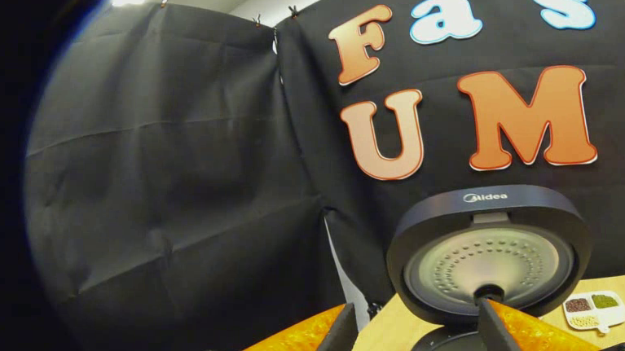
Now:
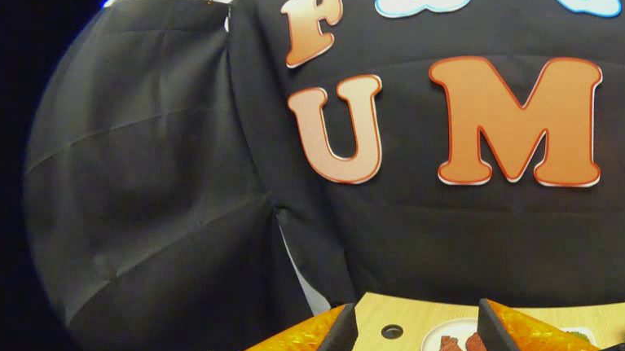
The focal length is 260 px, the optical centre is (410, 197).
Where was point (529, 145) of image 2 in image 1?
[537, 134]
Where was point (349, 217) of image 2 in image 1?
[392, 210]
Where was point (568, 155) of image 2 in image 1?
[568, 139]
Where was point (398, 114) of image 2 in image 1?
[435, 118]
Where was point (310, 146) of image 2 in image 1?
[360, 151]
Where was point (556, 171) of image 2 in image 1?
[561, 153]
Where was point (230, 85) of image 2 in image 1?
[283, 101]
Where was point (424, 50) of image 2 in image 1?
[451, 69]
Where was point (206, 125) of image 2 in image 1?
[265, 131]
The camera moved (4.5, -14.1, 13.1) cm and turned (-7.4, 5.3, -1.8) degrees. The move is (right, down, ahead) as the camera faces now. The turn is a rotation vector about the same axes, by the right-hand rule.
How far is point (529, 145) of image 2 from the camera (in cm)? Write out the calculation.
Same point in image 1: (537, 134)
Lens distortion: too large to triangulate
Depth ≈ 49.9 cm
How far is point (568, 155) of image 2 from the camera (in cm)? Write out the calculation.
Same point in image 1: (568, 139)
Lens distortion: too large to triangulate
Depth ≈ 47.4 cm
